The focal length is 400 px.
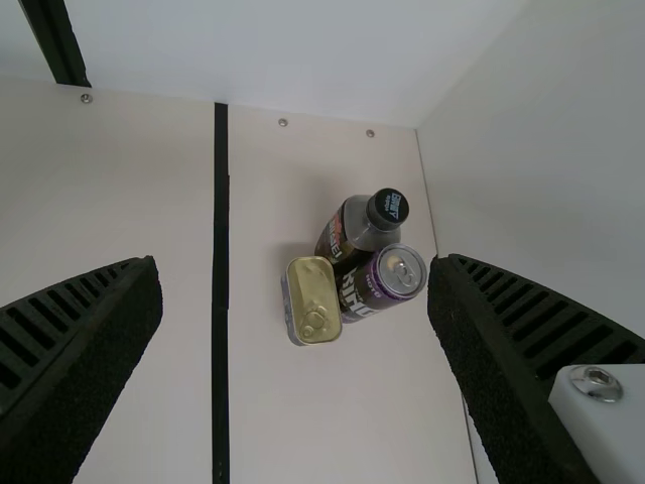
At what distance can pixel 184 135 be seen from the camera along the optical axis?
52.5cm

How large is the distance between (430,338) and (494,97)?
320 millimetres

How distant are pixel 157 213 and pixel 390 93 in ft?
1.178

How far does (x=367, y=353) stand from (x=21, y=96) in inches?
20.85

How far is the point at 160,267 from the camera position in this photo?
45.9 cm

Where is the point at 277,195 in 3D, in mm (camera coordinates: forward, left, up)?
(537, 62, 63)

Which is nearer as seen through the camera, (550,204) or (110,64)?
(550,204)

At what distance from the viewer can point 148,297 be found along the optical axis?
0.097 m

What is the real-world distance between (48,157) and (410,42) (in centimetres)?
45.7

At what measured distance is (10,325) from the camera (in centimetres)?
7.1

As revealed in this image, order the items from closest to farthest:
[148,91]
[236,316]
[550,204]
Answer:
[550,204] < [236,316] < [148,91]

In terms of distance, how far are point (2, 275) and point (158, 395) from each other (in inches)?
8.07

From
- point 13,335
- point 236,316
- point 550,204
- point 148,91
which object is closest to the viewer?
point 13,335

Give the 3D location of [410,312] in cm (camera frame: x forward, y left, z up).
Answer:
(53.9, -11.9, -9.6)

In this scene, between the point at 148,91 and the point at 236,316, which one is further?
the point at 148,91

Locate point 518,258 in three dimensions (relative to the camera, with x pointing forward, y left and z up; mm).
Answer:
(447, -221, -20)

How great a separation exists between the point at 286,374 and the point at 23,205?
352mm

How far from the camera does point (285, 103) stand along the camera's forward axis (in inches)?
22.48

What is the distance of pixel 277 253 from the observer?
0.509 m

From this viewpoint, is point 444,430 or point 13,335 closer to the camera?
point 13,335

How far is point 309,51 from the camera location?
0.486 metres

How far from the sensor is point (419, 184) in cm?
62.1

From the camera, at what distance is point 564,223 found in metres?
0.391
